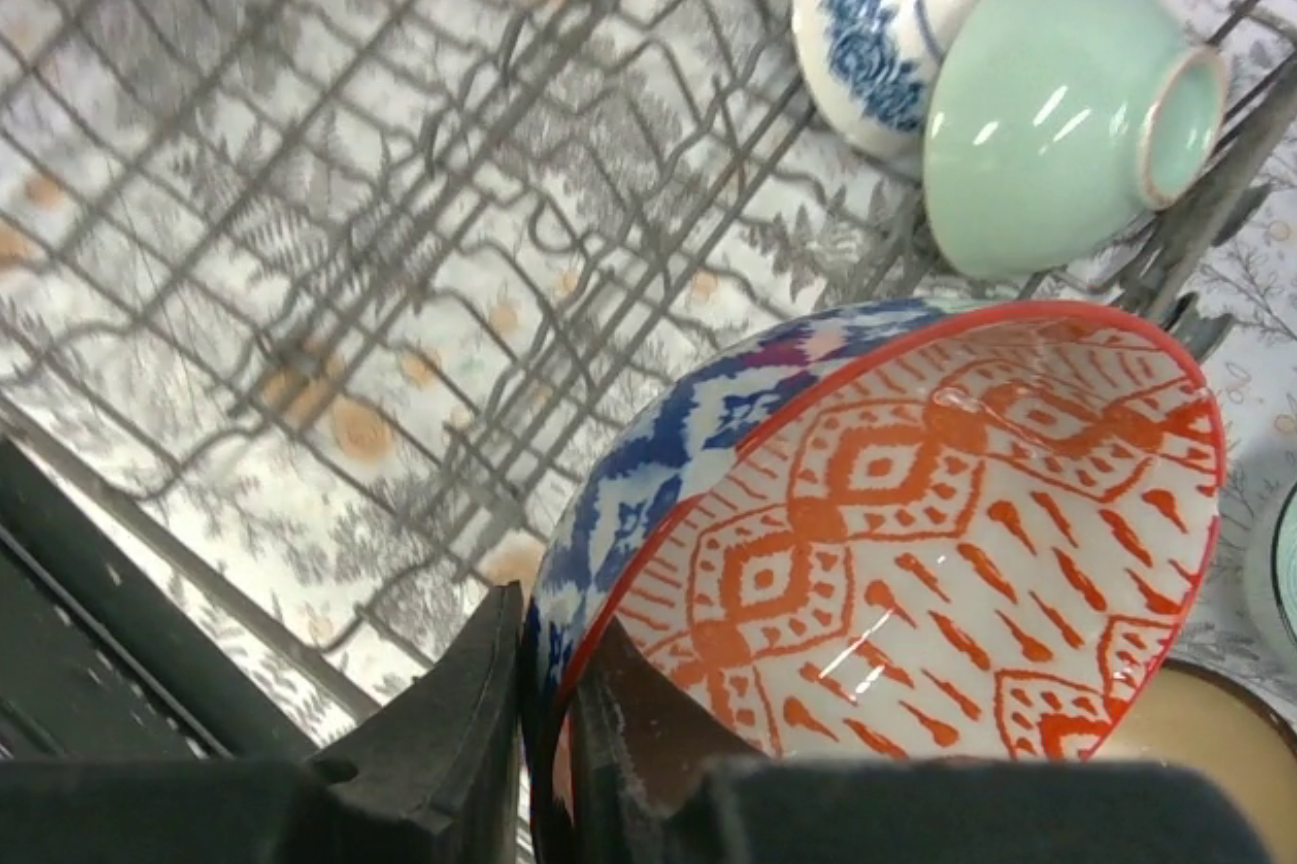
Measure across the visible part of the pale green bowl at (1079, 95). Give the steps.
Real span ~ 10.3 cm
Opposite edges: (926, 135), (1217, 135)
Apparent span = 1217 - 926 = 291 px
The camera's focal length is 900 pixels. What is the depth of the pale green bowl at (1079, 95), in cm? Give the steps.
Depth = focal length * real span / apparent span = 900 * 10.3 / 291 = 31.9 cm
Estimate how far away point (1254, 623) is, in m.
0.361
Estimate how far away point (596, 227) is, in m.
0.418
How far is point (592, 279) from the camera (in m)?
0.414
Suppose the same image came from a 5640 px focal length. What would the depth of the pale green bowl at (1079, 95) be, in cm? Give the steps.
Depth = focal length * real span / apparent span = 5640 * 10.3 / 291 = 199.6 cm
